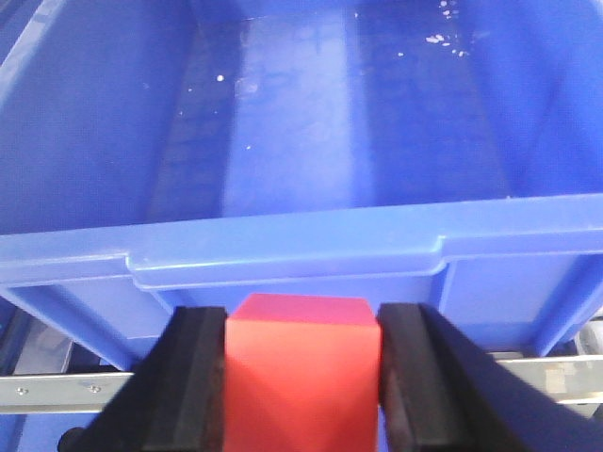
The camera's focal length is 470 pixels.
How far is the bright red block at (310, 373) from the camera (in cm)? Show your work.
True span ≈ 3.0 cm
Endpoints: (224, 372), (379, 375)
Apparent span = sqrt((379 - 224)^2 + (375 - 372)^2) = 155 px
Depth = focal length * true span / apparent span = 470 * 3.0 / 155 = 9.1 cm
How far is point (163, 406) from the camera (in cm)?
7.6
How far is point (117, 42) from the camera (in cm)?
39.1
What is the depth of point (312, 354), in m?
0.094
